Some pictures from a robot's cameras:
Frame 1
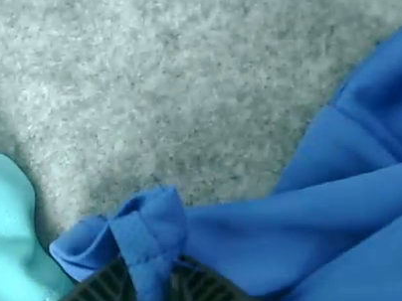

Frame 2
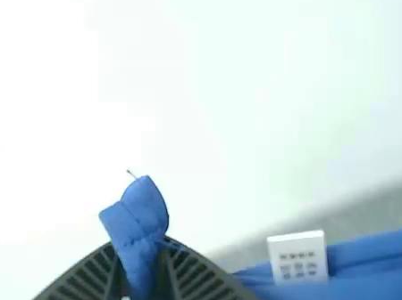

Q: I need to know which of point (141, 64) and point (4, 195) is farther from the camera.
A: Point (4, 195).
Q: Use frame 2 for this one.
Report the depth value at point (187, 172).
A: 51.3 cm.
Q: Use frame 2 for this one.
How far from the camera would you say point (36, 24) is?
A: 39.7 cm.
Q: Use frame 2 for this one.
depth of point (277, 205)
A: 57.5 cm.
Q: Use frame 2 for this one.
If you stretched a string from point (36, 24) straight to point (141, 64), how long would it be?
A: 10.9 cm.
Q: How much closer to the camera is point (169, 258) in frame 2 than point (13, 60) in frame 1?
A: 2.5 cm.
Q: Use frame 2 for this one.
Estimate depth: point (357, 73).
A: 48.8 cm.
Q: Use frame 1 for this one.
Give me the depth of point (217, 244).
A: 12.9 cm.
